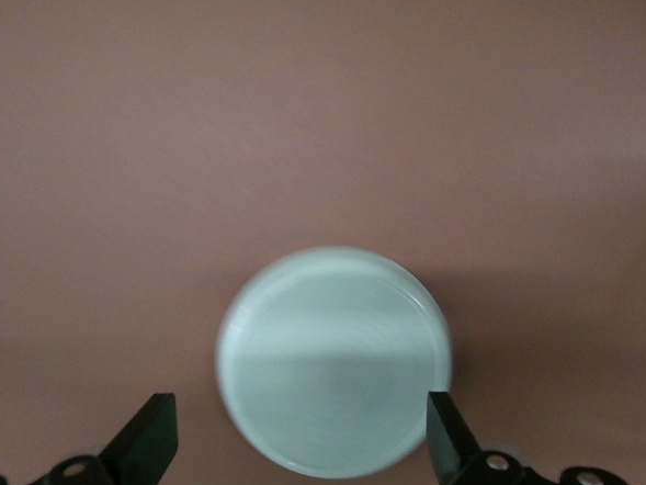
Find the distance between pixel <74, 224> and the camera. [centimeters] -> Maybe 31.8 centimeters.
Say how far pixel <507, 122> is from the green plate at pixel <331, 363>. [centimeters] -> Close to 22.2 centimeters.
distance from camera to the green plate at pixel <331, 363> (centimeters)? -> The depth is 30.2 centimeters.
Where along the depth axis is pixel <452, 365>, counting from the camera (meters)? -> The depth is 0.337 meters.
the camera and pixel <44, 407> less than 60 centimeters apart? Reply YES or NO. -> YES
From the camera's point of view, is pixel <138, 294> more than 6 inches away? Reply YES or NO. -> YES
